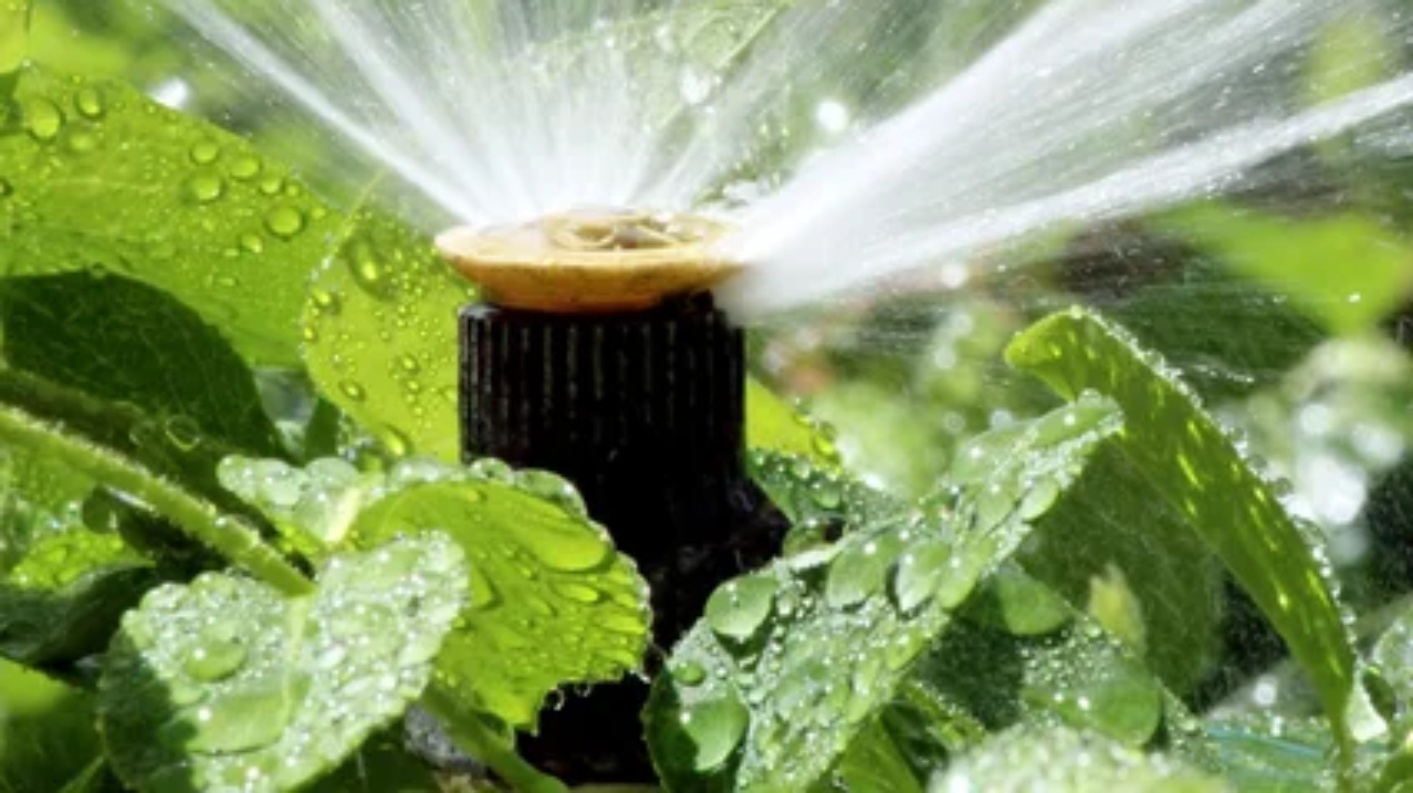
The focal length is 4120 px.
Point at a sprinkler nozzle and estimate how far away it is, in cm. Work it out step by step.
Position in the image: (592, 260)
Endpoints: (442, 257), (734, 260)
Size in pixels = sqrt((734 - 442)^2 + (260 - 257)^2) = 292 px
Physical size: about 1.9 cm
Depth = focal length * physical size / size in pixels = 4120 * 1.9 / 292 = 26.8 cm
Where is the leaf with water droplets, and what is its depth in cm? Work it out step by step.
Position in the image: (1205, 486)
Endpoints: (1059, 316), (1351, 685)
Size in pixels = sqrt((1351 - 1059)^2 + (685 - 316)^2) = 471 px
Physical size: about 2.9 cm
Depth = focal length * physical size / size in pixels = 4120 * 2.9 / 471 = 25.4 cm
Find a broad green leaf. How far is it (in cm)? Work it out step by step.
Position in the image: (509, 562)
Endpoints: (230, 462), (641, 651)
Size in pixels = sqrt((641 - 230)^2 + (651 - 462)^2) = 452 px
Physical size: about 2.7 cm
Depth = focal length * physical size / size in pixels = 4120 * 2.7 / 452 = 24.6 cm
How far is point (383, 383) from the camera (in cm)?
29.3
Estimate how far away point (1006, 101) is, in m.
0.352
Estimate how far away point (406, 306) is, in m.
0.294
